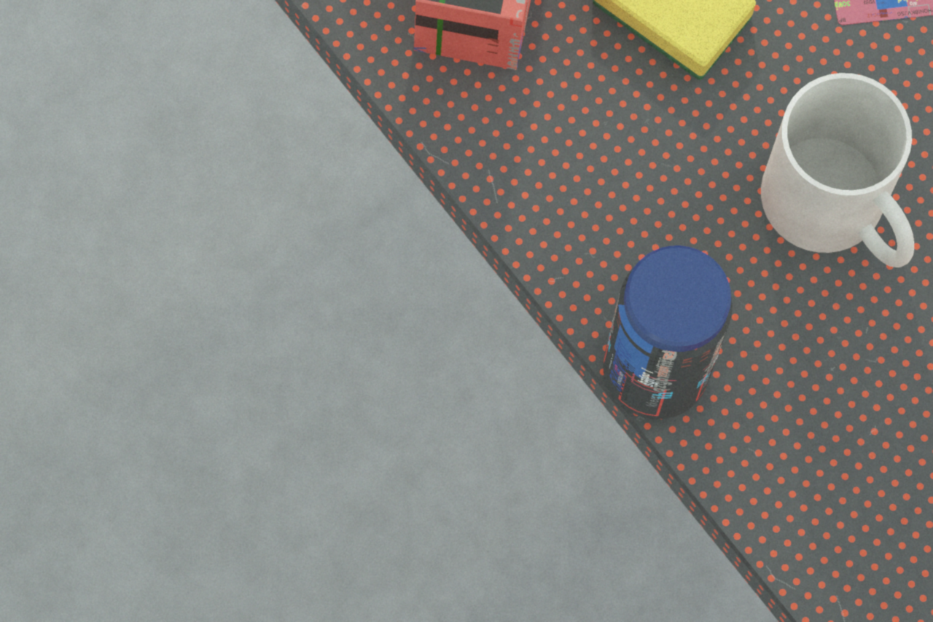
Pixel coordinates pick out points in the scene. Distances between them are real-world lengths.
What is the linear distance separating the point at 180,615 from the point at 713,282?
3.771 ft

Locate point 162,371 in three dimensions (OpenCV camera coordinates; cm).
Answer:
(-27.5, 5.5, 294.2)

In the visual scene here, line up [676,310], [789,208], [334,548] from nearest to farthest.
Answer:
[676,310] < [789,208] < [334,548]

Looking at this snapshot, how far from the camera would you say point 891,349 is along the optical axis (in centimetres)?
198.3

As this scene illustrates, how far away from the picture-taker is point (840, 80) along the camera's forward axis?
6.317 feet

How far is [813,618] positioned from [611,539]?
0.981 metres

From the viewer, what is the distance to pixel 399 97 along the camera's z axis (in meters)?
2.022

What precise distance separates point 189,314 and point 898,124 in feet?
3.787

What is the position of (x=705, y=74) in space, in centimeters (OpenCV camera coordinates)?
(14.9, -14.8, 203.1)

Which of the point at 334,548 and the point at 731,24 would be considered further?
the point at 334,548

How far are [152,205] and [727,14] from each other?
107.5cm

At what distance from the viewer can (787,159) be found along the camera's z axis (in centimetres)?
190.8

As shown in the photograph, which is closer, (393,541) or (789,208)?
(789,208)

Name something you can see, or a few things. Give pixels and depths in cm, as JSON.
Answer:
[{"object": "mug", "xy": [841, 154], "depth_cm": 201.6}]

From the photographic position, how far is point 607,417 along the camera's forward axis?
2942 mm

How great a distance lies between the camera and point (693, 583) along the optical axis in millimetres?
2899

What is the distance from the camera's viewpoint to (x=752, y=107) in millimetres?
2028

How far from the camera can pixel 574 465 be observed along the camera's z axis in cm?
292.8
